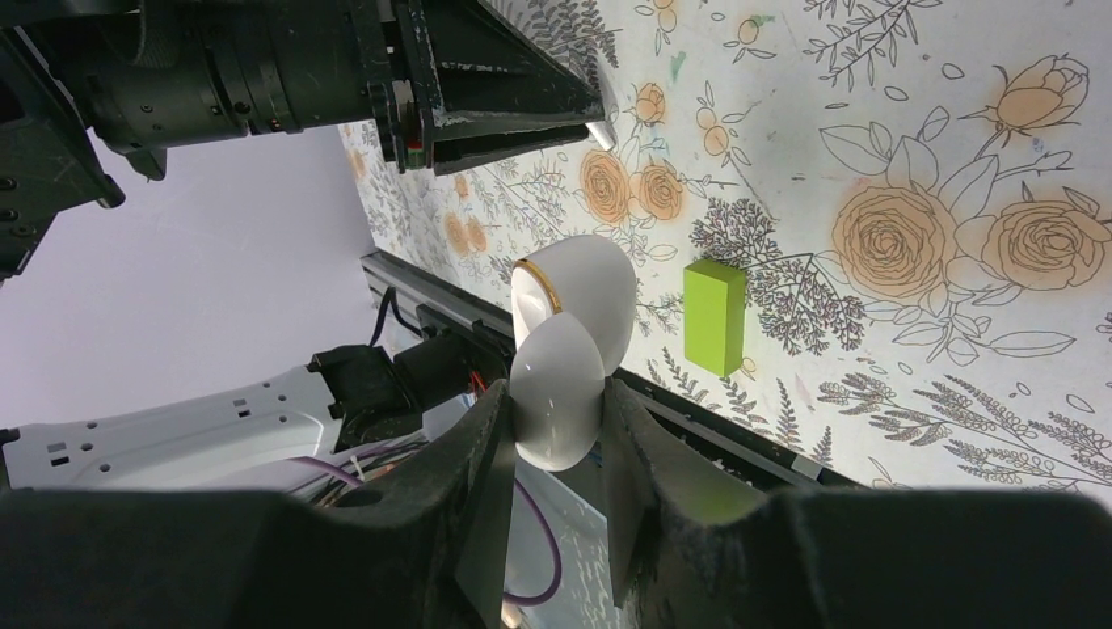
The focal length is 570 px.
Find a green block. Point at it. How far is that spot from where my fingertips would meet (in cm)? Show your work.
Where the fingertips would meet: at (558, 390), depth ≈ 14.9 cm
Green block: at (712, 281), depth ≈ 24.4 cm
Forward = object depth - fingertip depth = 24.4 - 14.9 = 9.5 cm
Right of the fingertips ≈ 6.6 cm
Down from the fingertips ≈ -3.5 cm
Total distance = sqrt(forward^2 + right^2 + down^2) = sqrt(9.5^2 + 6.6^2 + (-3.5)^2) = 12.1 cm
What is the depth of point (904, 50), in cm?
16.3
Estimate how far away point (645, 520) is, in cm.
7.1
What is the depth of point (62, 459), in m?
0.346
